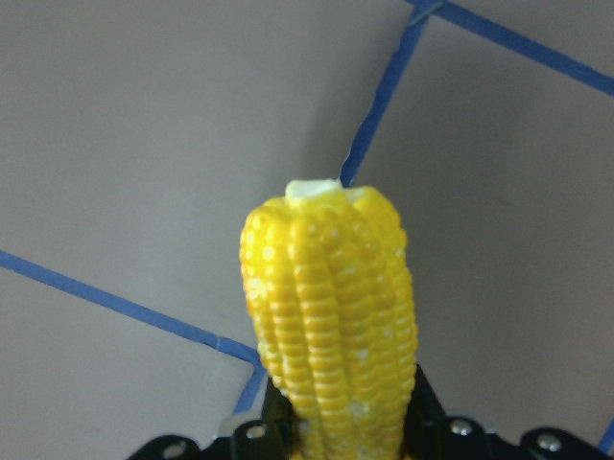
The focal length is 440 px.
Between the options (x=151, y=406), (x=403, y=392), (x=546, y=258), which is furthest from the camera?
(x=151, y=406)

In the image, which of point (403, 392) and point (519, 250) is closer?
point (403, 392)

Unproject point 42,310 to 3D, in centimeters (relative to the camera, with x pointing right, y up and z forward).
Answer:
(-15.9, -4.7, 26.4)

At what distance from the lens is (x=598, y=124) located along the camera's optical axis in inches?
9.42

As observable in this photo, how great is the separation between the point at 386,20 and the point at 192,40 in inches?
4.02

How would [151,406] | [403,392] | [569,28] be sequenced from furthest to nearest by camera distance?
[151,406]
[569,28]
[403,392]

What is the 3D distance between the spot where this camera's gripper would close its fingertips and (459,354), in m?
0.131

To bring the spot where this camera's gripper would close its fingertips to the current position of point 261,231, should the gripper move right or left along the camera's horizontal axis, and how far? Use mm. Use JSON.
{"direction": "left", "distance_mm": 26}

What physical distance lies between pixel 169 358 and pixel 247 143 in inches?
5.42

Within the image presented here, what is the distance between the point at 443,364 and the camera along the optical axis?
0.877 ft

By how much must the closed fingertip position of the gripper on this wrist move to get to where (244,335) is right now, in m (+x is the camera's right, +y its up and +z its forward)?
(-0.051, -0.004, 0.104)

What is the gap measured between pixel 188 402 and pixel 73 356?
0.246 ft

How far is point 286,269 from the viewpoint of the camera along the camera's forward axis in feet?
0.403

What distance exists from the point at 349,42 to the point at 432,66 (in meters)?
0.045

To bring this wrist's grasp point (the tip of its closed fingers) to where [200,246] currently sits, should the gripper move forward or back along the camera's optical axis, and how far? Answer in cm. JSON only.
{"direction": "forward", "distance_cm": 9.5}

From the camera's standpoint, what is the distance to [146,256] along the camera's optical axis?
25.6 cm

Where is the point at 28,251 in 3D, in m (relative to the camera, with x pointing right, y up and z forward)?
(-0.162, -0.011, 0.256)

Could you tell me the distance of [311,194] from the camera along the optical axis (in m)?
0.130

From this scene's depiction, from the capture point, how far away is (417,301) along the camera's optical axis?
0.855ft

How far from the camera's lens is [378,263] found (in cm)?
12.5

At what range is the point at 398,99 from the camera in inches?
9.34

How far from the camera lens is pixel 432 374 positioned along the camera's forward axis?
269mm

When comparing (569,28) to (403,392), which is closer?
(403,392)

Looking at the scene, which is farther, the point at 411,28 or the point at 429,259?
the point at 429,259

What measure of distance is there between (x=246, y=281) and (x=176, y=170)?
138mm

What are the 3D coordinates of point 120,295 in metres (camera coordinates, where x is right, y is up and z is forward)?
(-0.111, -0.037, 0.260)

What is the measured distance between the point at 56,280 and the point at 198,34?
161 millimetres
